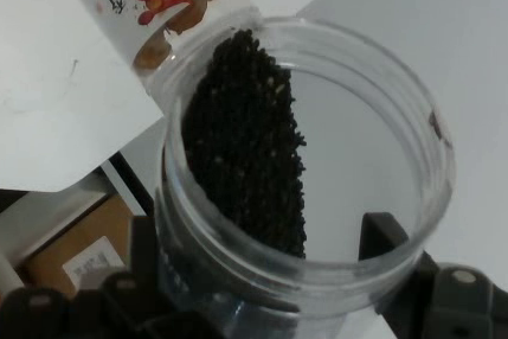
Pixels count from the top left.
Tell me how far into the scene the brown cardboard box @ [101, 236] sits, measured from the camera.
1295 millimetres.
